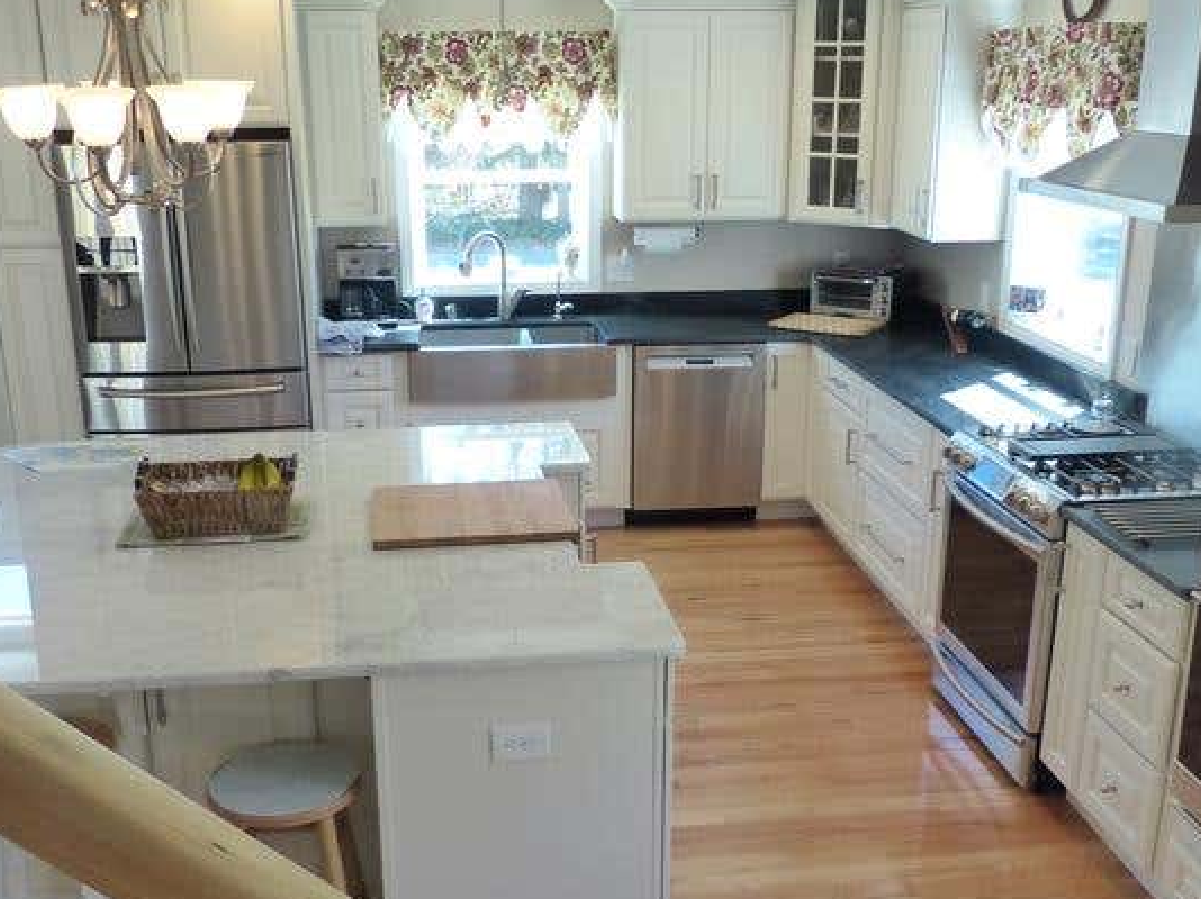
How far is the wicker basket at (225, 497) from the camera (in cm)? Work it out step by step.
Opposite edges: (132, 498), (294, 492)
Actual span ≈ 39.5 cm
Apparent span = sqrt((294 - 132)^2 + (498 - 492)^2) = 162 px
Focal length ≈ 1290 px
Distance from the camera = focal length * actual span / apparent span = 1290 * 39.5 / 162 = 314.5 cm
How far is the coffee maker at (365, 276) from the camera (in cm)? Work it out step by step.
Opposite edges: (369, 242), (369, 319)
Actual span ≈ 34.6 cm
Apparent span = 319 - 242 = 77 px
Distance from the camera = focal length * actual span / apparent span = 1290 * 34.6 / 77 = 579.7 cm
